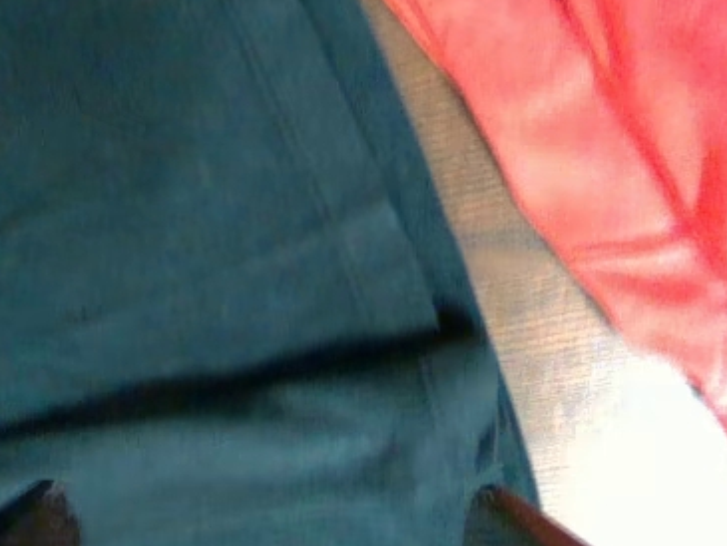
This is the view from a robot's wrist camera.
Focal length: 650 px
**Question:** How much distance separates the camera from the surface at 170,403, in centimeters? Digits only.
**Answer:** 23.9

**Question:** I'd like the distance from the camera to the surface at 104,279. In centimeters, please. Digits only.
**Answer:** 23.3

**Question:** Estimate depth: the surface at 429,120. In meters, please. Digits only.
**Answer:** 0.215

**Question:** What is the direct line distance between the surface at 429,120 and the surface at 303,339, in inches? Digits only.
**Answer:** 3.4

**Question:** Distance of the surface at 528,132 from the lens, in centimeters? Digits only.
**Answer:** 20.0

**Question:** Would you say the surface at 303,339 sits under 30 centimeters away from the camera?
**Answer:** yes

